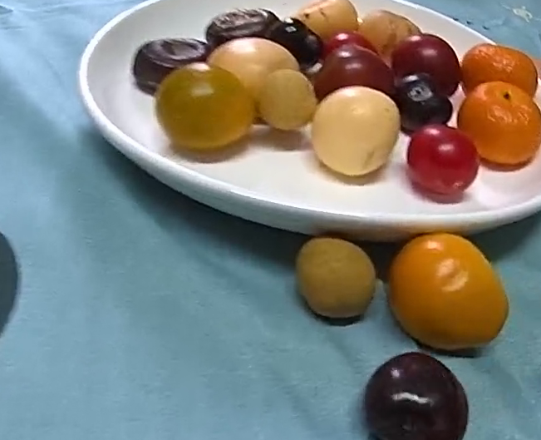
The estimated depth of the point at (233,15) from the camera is 28.9cm.
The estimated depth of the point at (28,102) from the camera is 26.2cm.
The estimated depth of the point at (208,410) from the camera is 14.2cm.
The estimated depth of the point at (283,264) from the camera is 18.7cm.
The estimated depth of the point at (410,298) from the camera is 15.6cm.
